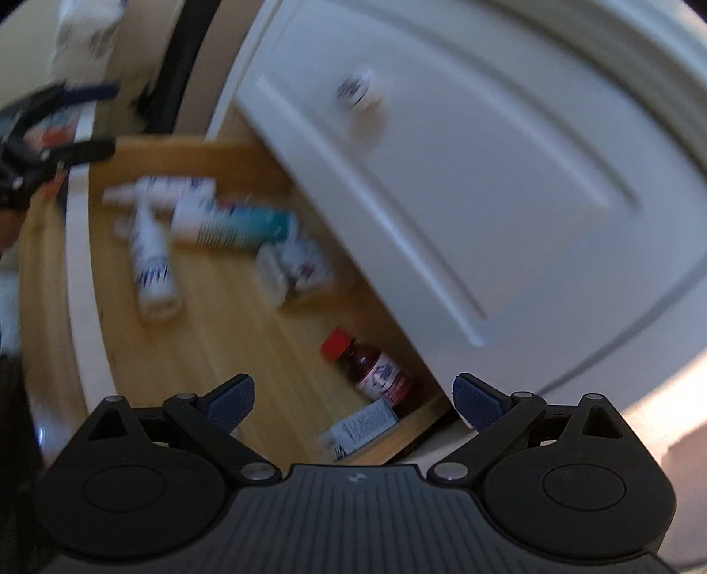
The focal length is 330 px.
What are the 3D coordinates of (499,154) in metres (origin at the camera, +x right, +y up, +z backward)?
(0.089, 0.090, -0.174)

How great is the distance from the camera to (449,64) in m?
0.176

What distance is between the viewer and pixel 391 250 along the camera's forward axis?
0.244 m

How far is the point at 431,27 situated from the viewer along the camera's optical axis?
0.174m

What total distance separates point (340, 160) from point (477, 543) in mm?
273

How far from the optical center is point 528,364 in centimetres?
18.8

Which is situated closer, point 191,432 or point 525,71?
point 191,432

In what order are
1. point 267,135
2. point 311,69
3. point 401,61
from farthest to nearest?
point 267,135
point 311,69
point 401,61

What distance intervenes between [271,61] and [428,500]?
411 mm

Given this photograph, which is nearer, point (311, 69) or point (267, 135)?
point (311, 69)

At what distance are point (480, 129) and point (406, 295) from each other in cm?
12.9

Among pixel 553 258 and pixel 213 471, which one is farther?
pixel 553 258

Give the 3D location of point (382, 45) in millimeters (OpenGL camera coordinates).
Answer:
(22, 207, -204)

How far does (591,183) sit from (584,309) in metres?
0.073

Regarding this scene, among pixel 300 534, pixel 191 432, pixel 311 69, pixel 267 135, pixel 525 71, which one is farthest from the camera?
pixel 267 135

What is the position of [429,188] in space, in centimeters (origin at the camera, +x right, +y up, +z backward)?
(5.1, 7.7, -21.2)

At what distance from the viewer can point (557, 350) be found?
0.173m

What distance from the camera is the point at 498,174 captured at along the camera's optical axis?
0.584 ft

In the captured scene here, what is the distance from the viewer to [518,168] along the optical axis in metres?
0.169

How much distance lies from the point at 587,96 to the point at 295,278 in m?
0.286

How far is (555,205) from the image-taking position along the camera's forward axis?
15.9 centimetres

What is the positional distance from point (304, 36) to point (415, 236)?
0.820 feet

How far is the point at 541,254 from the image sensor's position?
0.171 metres
